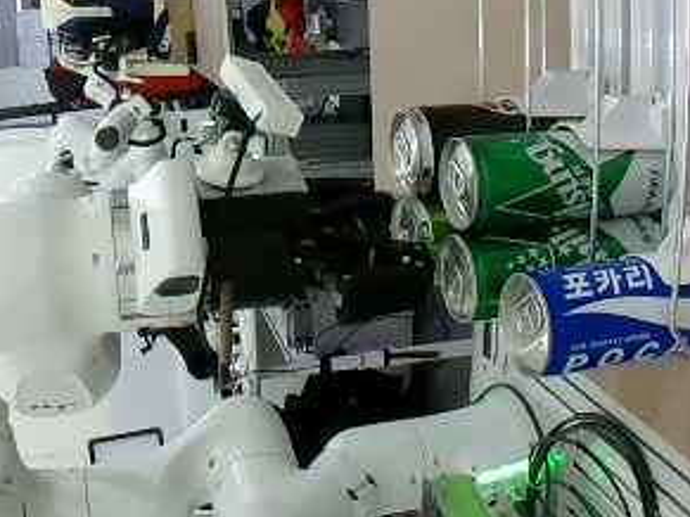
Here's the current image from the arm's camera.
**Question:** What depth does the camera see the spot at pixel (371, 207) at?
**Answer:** 57.2cm

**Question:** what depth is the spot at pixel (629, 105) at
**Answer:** 49.6cm

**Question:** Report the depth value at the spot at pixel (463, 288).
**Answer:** 49.1cm

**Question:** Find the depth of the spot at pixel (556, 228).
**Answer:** 48.6cm

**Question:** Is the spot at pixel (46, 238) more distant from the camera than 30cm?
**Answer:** yes

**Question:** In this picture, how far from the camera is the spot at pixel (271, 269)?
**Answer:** 50.2cm

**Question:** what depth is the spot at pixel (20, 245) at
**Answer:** 46.2cm

